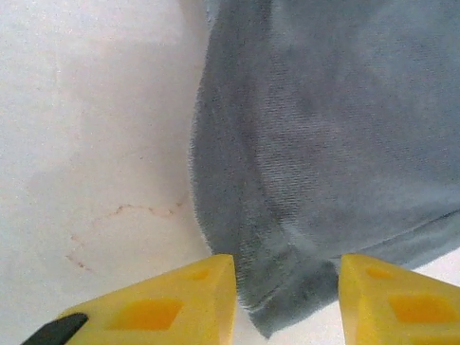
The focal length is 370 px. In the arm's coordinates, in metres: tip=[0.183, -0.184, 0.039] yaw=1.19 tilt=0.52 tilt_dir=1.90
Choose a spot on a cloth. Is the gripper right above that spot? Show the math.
Cloth: pixel (385, 97)
Spot straight below the gripper: (257, 239)
Gap right in the picture ~ 0.045 m
Gap up in the picture ~ 0.043 m
Picture right, in the arm's axes = (cos(yaw), sin(yaw)) = (cos(1.19), sin(1.19)) = (0.372, 0.928)
Picture up, in the arm's axes = (-sin(yaw), cos(yaw)) = (-0.928, 0.372)
Move = gap right * picture right + gap up * picture up = 0.045 * (0.372, 0.928) + 0.043 * (-0.928, 0.372) = (-0.023, 0.058) m
Target = tip + move = (0.183, -0.184) + (-0.023, 0.058) = (0.160, -0.126) m
Distance to move = sqrt((-0.023)**2 + 0.058**2) = 0.062 m
Lined up (within 0.02 m)? 0.062 >= 0.02, so no
